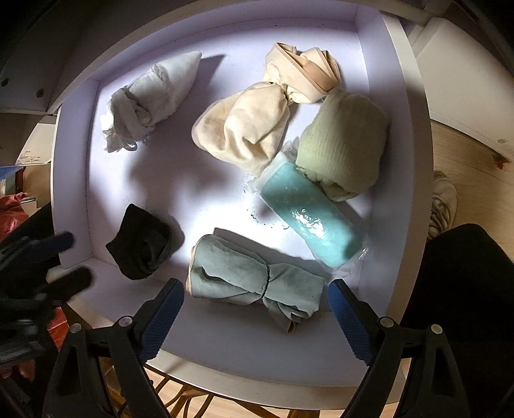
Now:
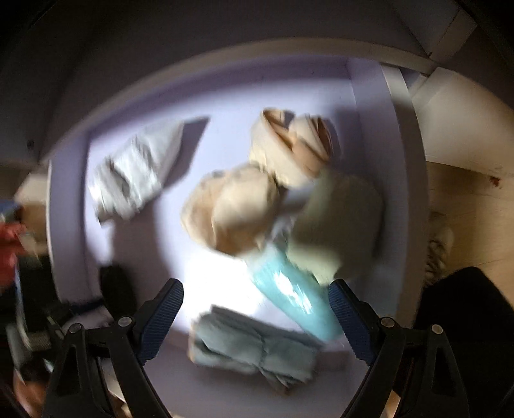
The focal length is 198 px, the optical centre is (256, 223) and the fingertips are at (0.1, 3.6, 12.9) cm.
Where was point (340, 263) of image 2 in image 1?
[349, 171]
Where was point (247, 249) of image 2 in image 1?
[257, 158]
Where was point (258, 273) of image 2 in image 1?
[266, 183]
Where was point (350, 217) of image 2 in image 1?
[357, 127]
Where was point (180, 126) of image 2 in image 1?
[198, 56]
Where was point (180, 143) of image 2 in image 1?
[195, 76]
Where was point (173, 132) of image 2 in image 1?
[191, 61]
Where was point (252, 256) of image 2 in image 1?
[261, 166]
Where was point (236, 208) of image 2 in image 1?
[249, 114]
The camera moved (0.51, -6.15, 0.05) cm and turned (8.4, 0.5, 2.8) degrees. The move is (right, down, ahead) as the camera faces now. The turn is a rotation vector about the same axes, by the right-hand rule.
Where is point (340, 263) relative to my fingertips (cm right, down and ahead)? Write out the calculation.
Match in image 1: (349, 171)
Lens distortion: too large to triangulate
Depth ≈ 15.8 cm
Right of the camera ≈ 7.3 cm
Down from the camera ≈ 3.5 cm
From the fingertips = (right, down, depth) - fingertips = (7.3, 3.5, 15.8) - (0.1, 3.6, 12.9) = (7.2, -0.1, 2.9) cm
Between the fingers? no
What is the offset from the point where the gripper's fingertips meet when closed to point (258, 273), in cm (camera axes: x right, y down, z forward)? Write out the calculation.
Match in image 1: (266, 183)
Lens distortion: small
Corrected for the turn = (266, 183) rotated by (-8.4, -0.5, -2.8) degrees = (263, 212)
Parallax in y = 212 - 273 = -61 px
Pixels from centre = 212 - 223 = -11 px
Depth = (focal length * move down - pixels from centre * move ahead) / parallax = (198 * (-6.15) - (-11) * 0.05) / (-61) = (-1217.7 - (-0.55)) / (-61) = -1217.15 / (-61) = 20.0 cm
Right of the camera = (x - centre x) * depth / focal length = (258 - 256) * 20.0 / 198 = 0.2 cm
Down from the camera = (y - centre y) * depth / focal length = (273 - 223) * 20.0 / 198 = 5.1 cm
From the fingertips = (right, down, depth) - fingertips = (0.2, 5.1, 20.0) - (0.1, 3.6, 12.9) = (0.1, 1.5, 7.1) cm
Between the fingers? no
